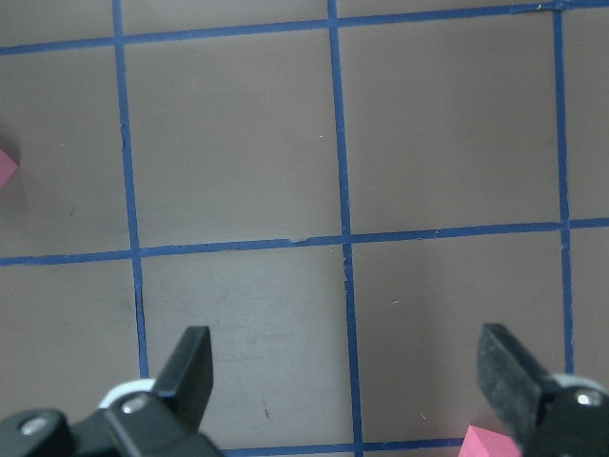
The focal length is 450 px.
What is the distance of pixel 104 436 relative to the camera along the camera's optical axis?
3.70 inches

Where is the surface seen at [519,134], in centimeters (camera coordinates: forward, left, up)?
(48.2, -22.4, 10.0)

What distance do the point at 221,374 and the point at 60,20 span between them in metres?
0.432

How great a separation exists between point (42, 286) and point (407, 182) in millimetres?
427

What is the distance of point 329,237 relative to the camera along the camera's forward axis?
1.616 ft

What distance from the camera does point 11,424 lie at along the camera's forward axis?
0.305 feet

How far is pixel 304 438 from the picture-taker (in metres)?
0.504

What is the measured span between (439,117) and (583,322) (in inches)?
10.87

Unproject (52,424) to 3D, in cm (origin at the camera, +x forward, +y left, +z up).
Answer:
(9.3, 5.4, -4.1)

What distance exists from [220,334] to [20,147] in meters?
0.307

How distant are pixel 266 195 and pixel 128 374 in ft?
0.846

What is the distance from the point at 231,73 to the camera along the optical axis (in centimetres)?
48.7

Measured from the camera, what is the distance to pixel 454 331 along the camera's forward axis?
493 millimetres

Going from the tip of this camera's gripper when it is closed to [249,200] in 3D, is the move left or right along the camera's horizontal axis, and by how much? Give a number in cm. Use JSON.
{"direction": "left", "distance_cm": 8.1}

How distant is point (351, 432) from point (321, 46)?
1.412 feet

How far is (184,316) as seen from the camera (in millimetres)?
501

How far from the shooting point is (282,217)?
493mm

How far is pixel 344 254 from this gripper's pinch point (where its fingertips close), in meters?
0.335

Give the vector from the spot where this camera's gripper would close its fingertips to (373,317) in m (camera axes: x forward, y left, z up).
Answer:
(0.336, -0.057, -0.062)

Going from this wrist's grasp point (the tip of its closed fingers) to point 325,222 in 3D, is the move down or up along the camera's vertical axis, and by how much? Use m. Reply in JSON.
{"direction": "up", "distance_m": 0.044}

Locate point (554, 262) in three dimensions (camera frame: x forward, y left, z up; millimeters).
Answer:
(487, -265, -39)

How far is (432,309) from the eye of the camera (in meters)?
0.493

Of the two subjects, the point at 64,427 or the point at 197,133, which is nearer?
the point at 64,427

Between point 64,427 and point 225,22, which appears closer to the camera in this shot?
point 64,427
